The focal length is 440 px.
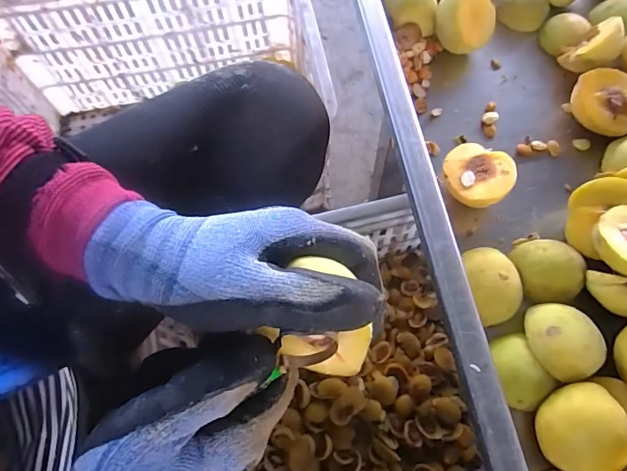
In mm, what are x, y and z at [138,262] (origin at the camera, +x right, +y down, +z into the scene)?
(-83, 13, 215)

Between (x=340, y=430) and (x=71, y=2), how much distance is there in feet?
2.439

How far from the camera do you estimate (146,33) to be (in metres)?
0.781

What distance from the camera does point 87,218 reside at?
21.9 centimetres

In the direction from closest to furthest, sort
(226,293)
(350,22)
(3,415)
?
(226,293) < (3,415) < (350,22)

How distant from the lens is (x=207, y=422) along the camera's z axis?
207mm

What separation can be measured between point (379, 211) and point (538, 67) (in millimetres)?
225

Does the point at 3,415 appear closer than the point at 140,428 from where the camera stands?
No

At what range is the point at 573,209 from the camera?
354 mm

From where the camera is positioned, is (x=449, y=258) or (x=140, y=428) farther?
(x=449, y=258)

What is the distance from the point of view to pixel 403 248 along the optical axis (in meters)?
0.675

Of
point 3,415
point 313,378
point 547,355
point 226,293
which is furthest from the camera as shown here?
point 313,378

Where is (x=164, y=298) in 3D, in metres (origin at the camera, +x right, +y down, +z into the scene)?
(-0.069, 0.029, 0.210)

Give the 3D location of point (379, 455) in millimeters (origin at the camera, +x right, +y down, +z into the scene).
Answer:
(82, 270, 541)

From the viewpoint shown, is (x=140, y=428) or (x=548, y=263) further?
(x=548, y=263)

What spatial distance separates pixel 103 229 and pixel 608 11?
0.516 m

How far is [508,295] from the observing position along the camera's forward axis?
337 mm

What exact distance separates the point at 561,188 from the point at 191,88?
1.106 ft

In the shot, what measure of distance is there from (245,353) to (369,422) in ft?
1.338

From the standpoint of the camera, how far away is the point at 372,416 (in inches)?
22.26

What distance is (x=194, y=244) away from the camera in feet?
0.696

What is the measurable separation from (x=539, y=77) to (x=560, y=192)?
133 millimetres

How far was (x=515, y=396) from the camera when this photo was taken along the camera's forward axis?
31.5 centimetres
